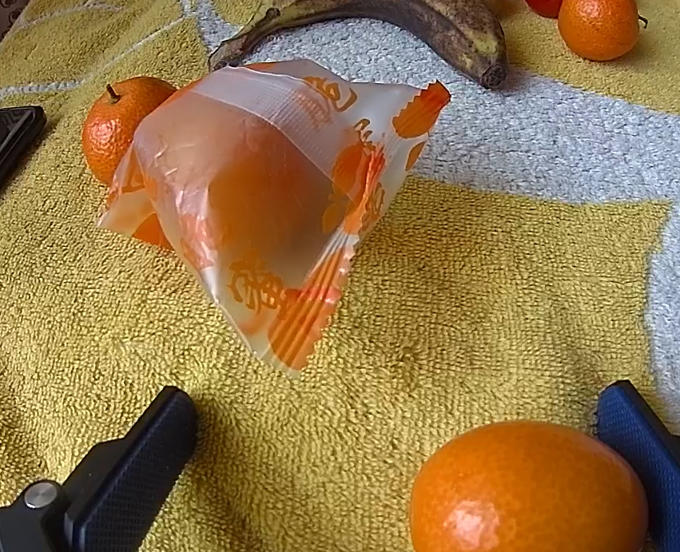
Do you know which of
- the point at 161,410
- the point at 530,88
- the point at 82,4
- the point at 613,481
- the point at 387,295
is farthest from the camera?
the point at 82,4

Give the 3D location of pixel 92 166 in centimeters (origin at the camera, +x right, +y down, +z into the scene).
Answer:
(-8.3, -3.4, 14.5)

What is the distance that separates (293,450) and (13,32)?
303 millimetres

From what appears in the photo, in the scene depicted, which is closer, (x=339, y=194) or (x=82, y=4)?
(x=339, y=194)

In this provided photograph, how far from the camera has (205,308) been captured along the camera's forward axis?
0.13 m

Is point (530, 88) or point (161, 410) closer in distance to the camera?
point (161, 410)

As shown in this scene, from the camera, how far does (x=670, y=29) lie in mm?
187

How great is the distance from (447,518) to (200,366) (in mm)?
71

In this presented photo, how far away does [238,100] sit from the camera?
0.11m

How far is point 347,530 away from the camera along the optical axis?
9.7 centimetres

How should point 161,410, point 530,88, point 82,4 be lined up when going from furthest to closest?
point 82,4
point 530,88
point 161,410

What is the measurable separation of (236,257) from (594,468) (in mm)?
76

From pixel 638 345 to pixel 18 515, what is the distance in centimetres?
14.5

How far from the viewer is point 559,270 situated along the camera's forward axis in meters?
0.13

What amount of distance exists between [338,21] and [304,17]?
1.7 cm

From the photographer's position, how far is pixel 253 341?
9.0 centimetres

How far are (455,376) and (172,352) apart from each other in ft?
0.23

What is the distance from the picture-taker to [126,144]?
0.450ft

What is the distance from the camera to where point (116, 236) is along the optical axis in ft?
0.49

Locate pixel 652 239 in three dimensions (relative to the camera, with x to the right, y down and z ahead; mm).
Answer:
(95, -10, 129)

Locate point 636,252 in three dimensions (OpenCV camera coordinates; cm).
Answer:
(8.8, -0.6, 12.7)

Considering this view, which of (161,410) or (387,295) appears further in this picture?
(387,295)

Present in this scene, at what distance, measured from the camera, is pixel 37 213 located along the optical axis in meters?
0.15
